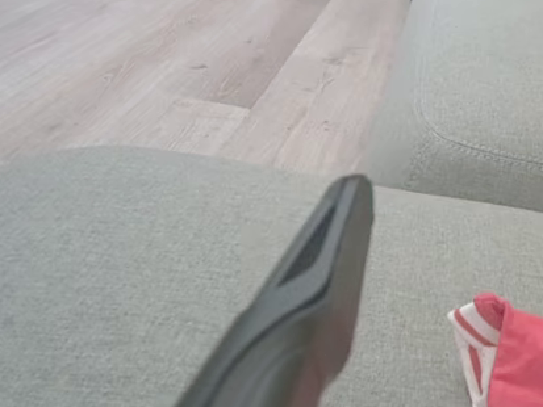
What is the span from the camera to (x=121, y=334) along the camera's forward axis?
31.2 centimetres

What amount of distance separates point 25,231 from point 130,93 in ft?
3.180

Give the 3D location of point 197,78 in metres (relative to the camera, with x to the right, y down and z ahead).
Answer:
(-0.141, -0.254, 1.389)

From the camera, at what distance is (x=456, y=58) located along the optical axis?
0.687m

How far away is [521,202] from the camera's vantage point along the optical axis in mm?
547

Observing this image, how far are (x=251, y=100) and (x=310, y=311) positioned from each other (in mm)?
1266

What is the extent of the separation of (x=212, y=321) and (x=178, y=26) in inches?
54.78

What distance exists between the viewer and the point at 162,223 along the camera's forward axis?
38.5 cm

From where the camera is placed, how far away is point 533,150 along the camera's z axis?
0.550 meters

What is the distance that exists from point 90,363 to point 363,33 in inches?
61.65

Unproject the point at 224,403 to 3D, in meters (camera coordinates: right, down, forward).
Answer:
(-0.004, 0.020, 0.073)

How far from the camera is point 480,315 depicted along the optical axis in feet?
0.855

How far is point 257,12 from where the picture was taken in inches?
70.03

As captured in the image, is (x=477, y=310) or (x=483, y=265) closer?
(x=477, y=310)

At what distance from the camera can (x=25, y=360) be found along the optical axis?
0.302 m

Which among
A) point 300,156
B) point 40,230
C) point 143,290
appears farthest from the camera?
point 300,156

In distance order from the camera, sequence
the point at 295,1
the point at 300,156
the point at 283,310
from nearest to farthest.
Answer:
the point at 283,310 → the point at 300,156 → the point at 295,1

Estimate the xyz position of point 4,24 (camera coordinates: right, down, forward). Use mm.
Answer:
(-530, -375, 1524)

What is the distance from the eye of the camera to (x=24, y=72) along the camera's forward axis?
134.7 cm

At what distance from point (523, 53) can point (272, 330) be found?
0.689 metres

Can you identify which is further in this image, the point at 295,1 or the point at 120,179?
the point at 295,1

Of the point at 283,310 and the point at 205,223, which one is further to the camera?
the point at 205,223

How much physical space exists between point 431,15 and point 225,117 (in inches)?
19.88
